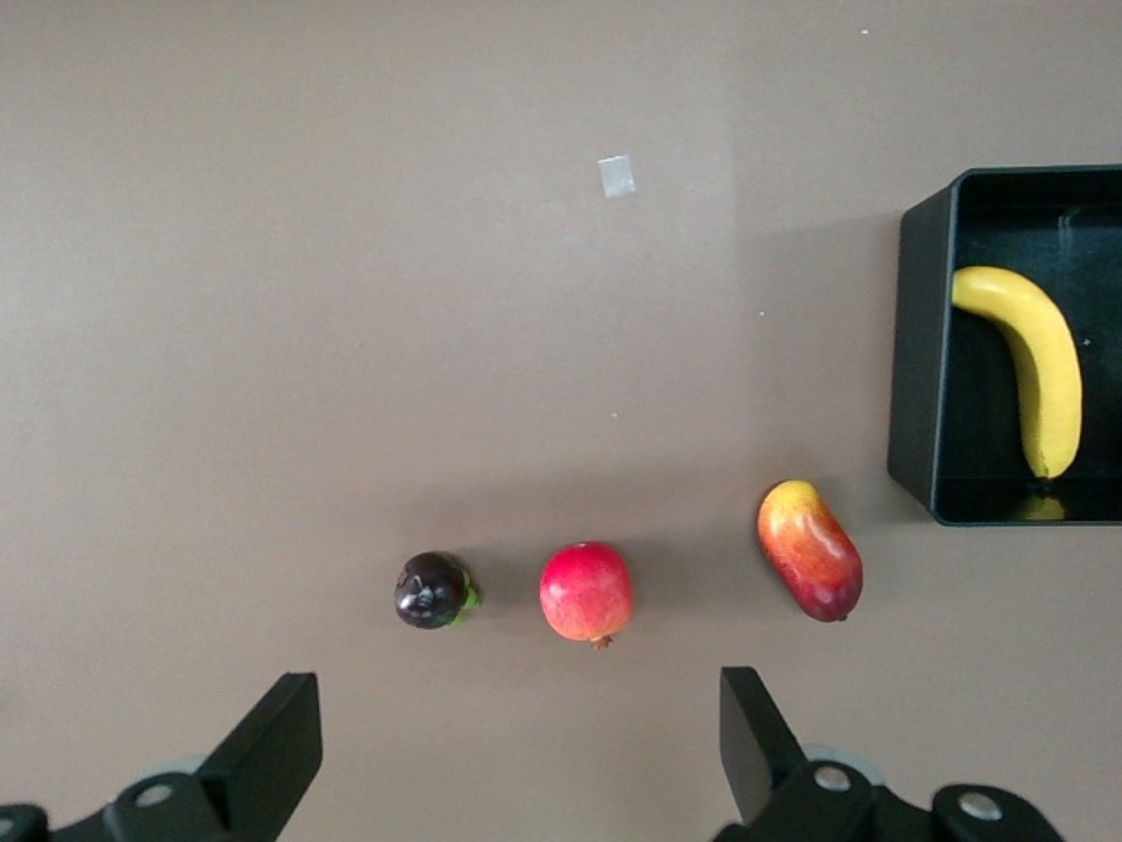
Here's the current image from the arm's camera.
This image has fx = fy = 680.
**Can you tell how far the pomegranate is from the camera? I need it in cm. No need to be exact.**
53 centimeters

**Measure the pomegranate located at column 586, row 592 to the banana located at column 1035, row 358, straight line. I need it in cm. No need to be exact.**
39 centimeters

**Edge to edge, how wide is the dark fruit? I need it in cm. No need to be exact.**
7 centimeters

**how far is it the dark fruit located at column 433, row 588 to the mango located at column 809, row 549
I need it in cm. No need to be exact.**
30 centimeters

